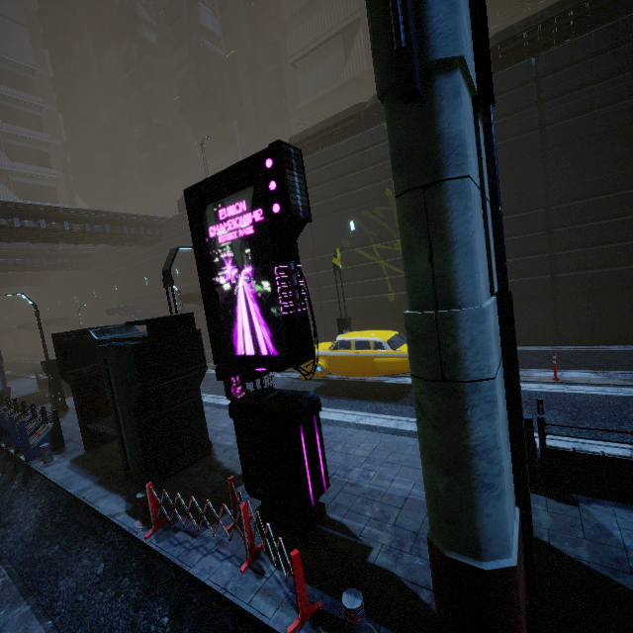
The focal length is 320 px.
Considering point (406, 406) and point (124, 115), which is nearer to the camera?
point (406, 406)

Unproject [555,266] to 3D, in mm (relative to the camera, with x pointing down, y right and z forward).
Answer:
(-2114, 10112, 13398)

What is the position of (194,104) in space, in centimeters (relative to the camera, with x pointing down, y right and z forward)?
(-2698, -1553, 4025)

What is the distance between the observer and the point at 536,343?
14344 mm

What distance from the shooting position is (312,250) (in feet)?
66.6

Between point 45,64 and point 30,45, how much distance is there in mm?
4176

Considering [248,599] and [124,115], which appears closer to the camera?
[248,599]

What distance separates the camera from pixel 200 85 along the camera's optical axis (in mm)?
39656

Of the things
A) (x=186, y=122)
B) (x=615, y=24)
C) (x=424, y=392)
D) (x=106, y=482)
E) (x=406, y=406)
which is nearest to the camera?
(x=424, y=392)

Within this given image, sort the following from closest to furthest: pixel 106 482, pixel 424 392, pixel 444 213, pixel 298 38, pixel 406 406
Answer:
pixel 444 213 → pixel 424 392 → pixel 106 482 → pixel 406 406 → pixel 298 38

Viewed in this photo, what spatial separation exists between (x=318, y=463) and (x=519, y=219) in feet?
45.8

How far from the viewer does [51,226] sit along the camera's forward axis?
71.8ft

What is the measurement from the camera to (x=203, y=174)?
4634cm

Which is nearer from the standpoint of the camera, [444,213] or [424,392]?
[444,213]

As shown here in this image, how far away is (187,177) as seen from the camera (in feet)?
159

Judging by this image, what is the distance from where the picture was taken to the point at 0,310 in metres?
63.8

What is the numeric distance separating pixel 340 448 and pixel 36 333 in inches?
2644

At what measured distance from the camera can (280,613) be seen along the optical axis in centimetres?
403

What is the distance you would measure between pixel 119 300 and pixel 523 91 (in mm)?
38503

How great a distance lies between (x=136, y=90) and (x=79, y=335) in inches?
2151

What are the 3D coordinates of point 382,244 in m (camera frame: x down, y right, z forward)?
(-3.95, 3.62, 17.42)

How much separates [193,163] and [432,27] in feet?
174

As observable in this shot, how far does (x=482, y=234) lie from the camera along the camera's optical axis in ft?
10.3
